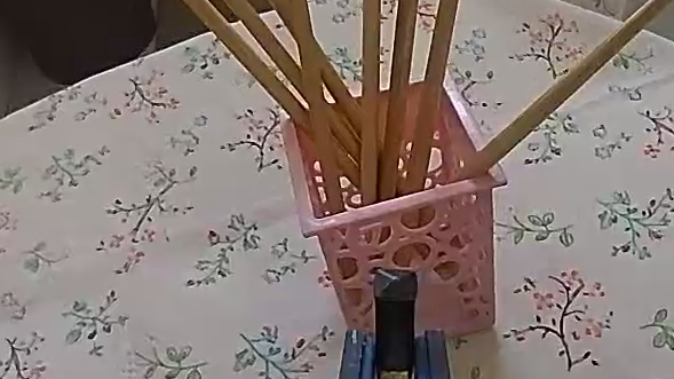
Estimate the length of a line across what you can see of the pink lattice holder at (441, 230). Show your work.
Physical span ~ 6.9 cm
Edges: (316, 239), (492, 204)
Span in pixels = sqrt((492 - 316)**2 + (239 - 204)**2) = 179 px
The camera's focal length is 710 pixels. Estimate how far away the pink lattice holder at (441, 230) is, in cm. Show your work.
Distance from the camera = focal length * physical span / span in pixels = 710 * 6.9 / 179 = 27.4 cm
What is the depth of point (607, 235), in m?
0.364
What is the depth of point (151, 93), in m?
0.480
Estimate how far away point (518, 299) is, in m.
0.343
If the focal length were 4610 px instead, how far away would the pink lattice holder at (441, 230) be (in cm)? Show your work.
Distance from the camera = focal length * physical span / span in pixels = 4610 * 6.9 / 179 = 177.7 cm
